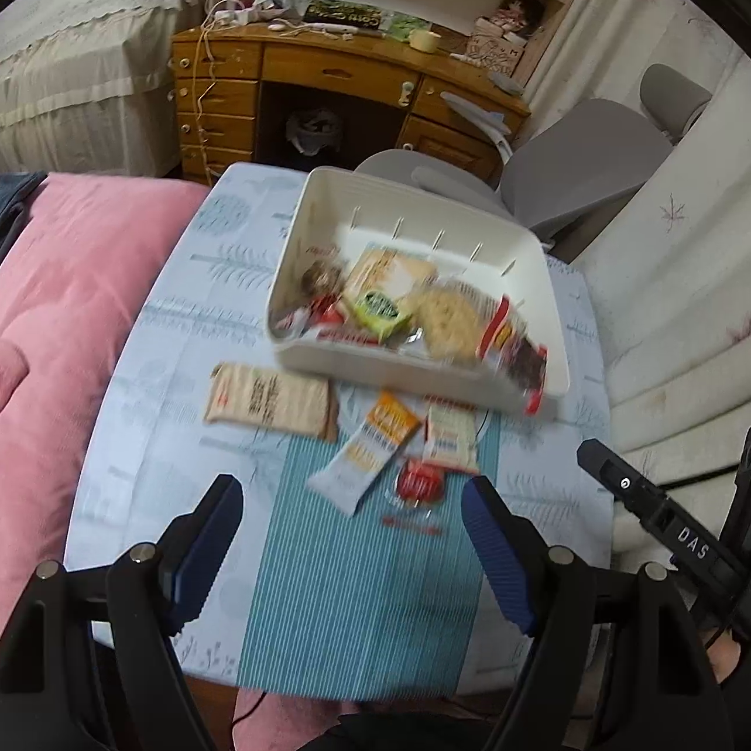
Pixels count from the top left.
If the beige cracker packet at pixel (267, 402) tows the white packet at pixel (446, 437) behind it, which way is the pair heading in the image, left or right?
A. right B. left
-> B
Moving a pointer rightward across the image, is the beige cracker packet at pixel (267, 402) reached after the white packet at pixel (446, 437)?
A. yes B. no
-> B
